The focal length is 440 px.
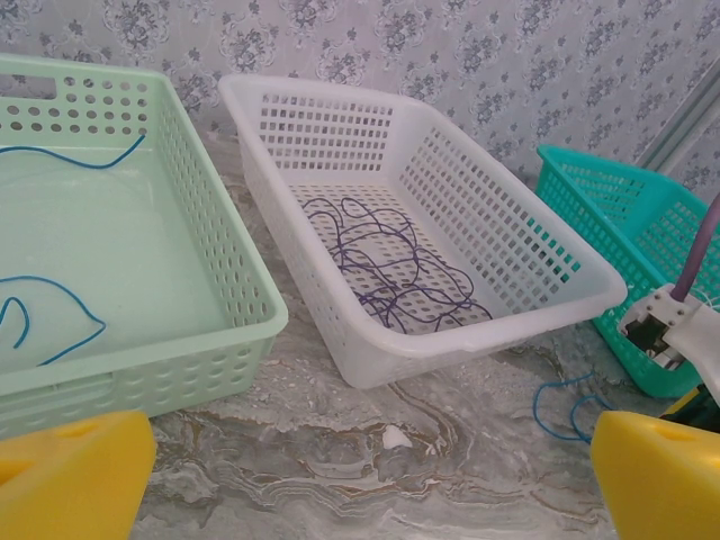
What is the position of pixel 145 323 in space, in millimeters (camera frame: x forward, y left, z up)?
(311, 156, -37)

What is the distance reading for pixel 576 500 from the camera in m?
0.321

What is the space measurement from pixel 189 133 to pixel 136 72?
0.107 meters

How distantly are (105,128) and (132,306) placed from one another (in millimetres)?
213

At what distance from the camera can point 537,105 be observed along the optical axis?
665mm

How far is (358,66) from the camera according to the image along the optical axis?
0.558 metres

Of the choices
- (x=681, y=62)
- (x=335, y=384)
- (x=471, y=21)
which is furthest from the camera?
(x=681, y=62)

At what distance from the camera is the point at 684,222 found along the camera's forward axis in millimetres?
615

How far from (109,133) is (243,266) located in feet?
0.836

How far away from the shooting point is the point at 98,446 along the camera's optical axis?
0.077 metres

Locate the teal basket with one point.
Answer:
(585,186)

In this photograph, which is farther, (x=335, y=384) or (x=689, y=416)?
(x=335, y=384)

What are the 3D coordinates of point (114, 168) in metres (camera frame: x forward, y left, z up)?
(0.422, 0.242, 0.099)

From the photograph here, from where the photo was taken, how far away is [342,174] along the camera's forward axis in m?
0.521

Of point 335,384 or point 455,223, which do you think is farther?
point 455,223

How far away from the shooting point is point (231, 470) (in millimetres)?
262

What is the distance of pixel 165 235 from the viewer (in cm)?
38.0

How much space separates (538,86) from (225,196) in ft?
1.726
